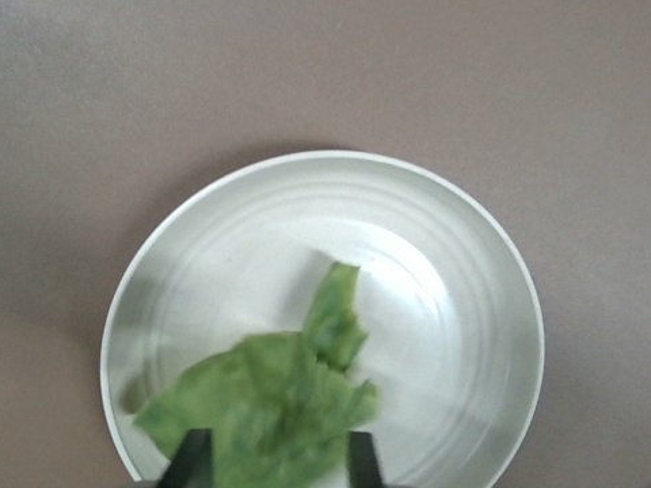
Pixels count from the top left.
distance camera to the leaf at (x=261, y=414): 22.0 cm
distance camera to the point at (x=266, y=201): 22.4 cm
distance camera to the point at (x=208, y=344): 23.6 cm
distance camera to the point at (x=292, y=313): 23.9 cm
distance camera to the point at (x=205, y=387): 22.2 cm
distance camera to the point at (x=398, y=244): 24.0 cm
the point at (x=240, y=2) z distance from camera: 22.5 cm
